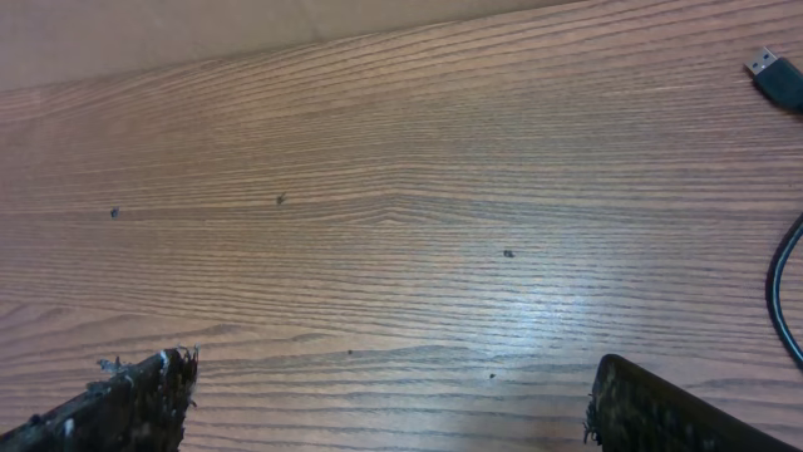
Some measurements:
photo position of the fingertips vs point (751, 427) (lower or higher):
higher
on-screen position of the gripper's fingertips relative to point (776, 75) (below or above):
below
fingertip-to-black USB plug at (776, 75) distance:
12 inches
